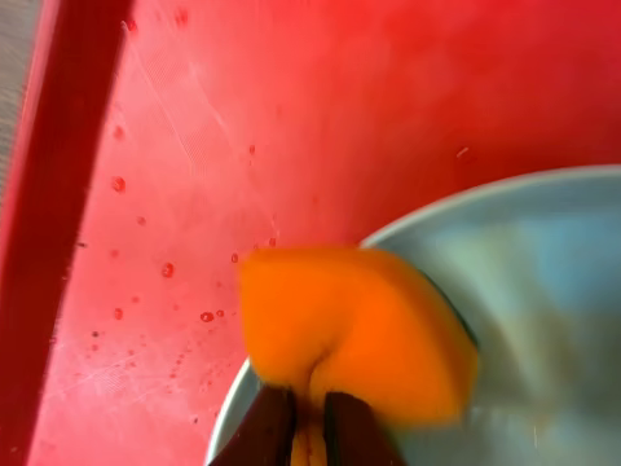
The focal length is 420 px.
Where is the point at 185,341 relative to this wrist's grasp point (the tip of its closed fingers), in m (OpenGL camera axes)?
(-0.037, 0.001, -0.032)

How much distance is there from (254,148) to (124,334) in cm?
7.0

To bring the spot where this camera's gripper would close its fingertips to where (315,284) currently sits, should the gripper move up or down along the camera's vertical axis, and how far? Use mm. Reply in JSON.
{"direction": "up", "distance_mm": 23}

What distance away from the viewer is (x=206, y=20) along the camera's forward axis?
11.6cm

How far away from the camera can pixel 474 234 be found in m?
0.10

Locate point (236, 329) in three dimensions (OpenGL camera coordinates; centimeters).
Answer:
(-2.2, -2.8, -12.4)

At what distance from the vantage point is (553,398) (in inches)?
4.08

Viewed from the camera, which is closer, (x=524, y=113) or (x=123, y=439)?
(x=524, y=113)

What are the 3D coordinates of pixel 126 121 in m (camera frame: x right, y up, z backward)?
(-0.054, 0.033, -0.122)

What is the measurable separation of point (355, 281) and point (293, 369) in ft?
0.07

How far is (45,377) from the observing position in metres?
0.14

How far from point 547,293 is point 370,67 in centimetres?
7.2

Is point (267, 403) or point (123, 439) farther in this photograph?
point (123, 439)

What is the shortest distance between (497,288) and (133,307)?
0.339 feet

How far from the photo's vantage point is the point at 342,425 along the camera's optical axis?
0.07 meters

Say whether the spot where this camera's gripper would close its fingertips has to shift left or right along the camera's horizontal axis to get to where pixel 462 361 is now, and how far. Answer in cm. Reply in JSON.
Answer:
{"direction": "right", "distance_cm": 3.6}

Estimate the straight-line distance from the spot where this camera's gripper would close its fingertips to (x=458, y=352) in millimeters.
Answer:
35

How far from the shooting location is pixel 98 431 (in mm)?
135

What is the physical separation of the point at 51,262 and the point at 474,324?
0.398ft

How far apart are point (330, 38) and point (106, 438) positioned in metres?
0.14

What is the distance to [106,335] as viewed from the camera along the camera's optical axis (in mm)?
130

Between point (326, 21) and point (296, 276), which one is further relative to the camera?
point (326, 21)

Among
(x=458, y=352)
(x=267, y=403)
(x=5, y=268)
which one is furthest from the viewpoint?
(x=5, y=268)

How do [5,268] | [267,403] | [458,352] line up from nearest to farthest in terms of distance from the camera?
[267,403]
[458,352]
[5,268]

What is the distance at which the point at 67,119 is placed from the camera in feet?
0.38

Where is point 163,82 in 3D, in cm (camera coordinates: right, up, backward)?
(-4.2, 4.3, -11.9)

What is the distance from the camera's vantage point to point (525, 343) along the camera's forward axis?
0.10 m
